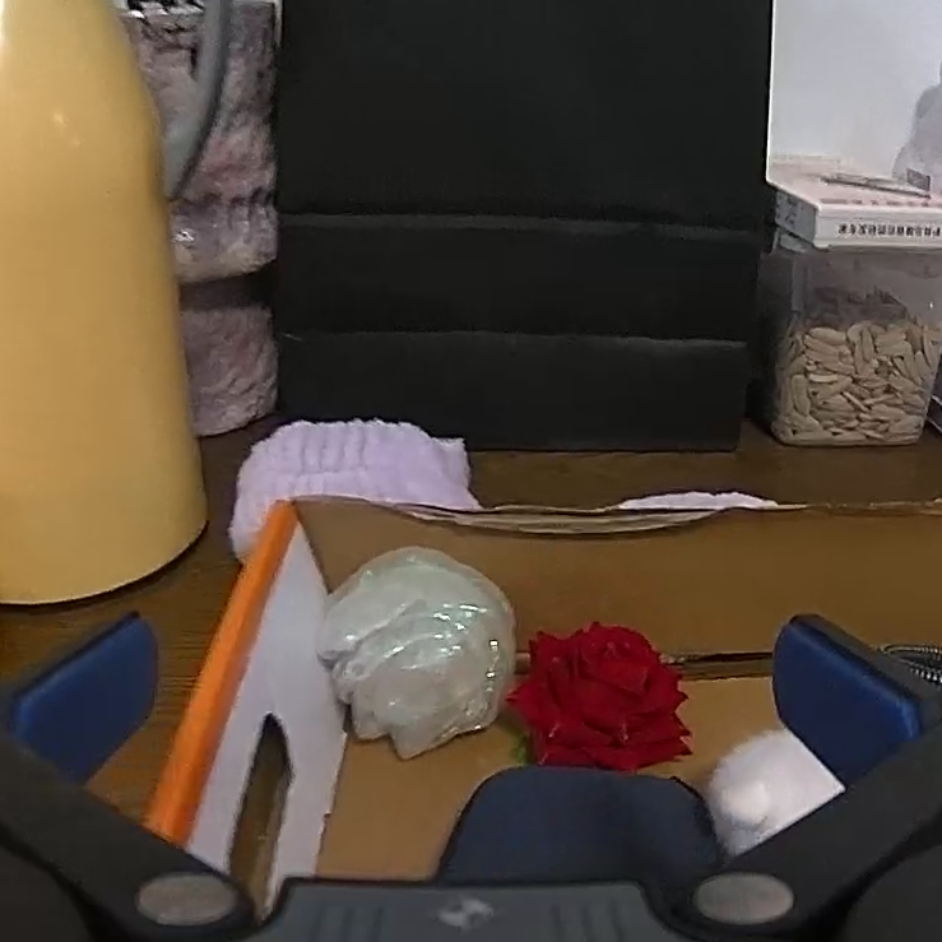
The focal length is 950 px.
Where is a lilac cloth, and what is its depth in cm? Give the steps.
Location: (353, 467)
Endpoints: (234, 496), (464, 449)
Size in the image = √((464 - 234)² + (496 - 449)²) = 235 px
Physical size ≈ 9.9 cm
Depth = focal length · physical size / size in the image = 950 · 9.9 / 235 = 40.0 cm
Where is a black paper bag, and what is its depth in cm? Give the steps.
Location: (525, 142)
Endpoints: (274, 142), (766, 147)
Size in the image = √((766 - 274)² + (147 - 142)²) = 492 px
Physical size ≈ 25.3 cm
Depth = focal length · physical size / size in the image = 950 · 25.3 / 492 = 48.9 cm
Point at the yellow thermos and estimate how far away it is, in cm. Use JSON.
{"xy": [22, 295], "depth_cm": 32.5}
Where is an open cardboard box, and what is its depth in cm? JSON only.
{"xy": [226, 664], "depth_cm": 22.9}
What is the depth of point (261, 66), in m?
0.469
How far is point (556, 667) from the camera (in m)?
0.292
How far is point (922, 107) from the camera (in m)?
0.556
